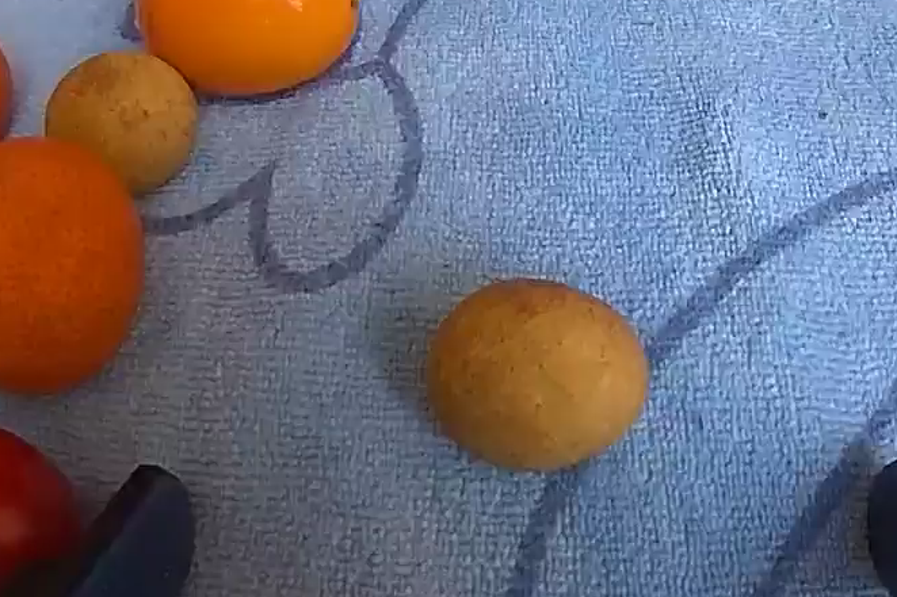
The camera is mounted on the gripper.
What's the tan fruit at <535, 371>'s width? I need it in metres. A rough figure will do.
0.03 metres.
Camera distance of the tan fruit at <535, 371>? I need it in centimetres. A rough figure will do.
10 centimetres.
